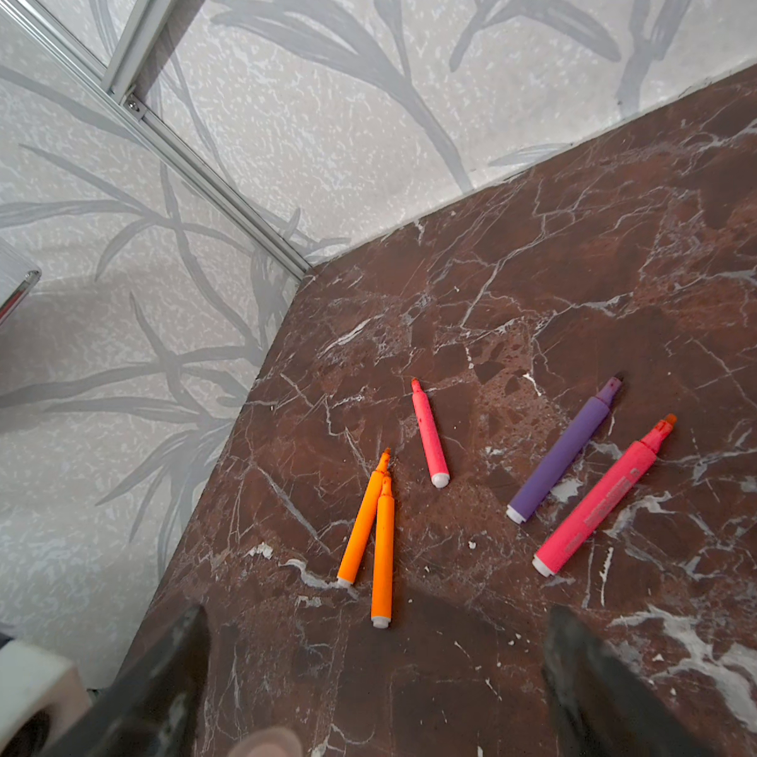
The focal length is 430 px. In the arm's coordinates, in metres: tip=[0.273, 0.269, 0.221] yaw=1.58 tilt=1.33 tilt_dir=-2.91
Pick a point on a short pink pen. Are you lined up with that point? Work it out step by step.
Short pink pen: pixel (429, 433)
Spot straight below the gripper: (651, 732)
Gap right in the image: about -0.093 m
Gap up in the image: about 0.210 m
Image right, in the arm's axes = (cos(yaw), sin(yaw)) = (cos(1.58), sin(1.58)) = (-0.009, 1.000)
Image up, in the arm's axes = (-sin(yaw), cos(yaw)) = (-1.000, -0.009)
Move = gap right * image right + gap up * image up = -0.093 * (-0.009, 1.000) + 0.210 * (-1.000, -0.009) = (-0.209, -0.095) m
Goal = tip + move = (0.273, 0.269) + (-0.209, -0.095) = (0.064, 0.174) m
Length of the move = sqrt((-0.209)^2 + (-0.095)^2) = 0.230 m
Lined up (within 0.02 m)? 0.230 >= 0.02, so no
